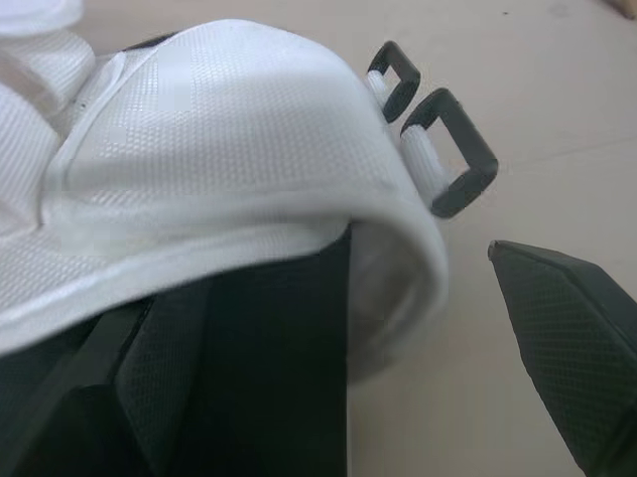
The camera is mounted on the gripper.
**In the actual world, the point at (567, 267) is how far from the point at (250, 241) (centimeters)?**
roughly 5.8 cm

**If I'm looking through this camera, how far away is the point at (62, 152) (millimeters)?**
I'd say 83 mm.

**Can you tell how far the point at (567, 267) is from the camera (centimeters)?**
7.2 cm or so.

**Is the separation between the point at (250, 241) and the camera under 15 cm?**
Yes.

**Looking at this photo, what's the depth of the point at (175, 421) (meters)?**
Roughly 0.072 m.

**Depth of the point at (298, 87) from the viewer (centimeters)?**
Somewhere near 9.4 cm.

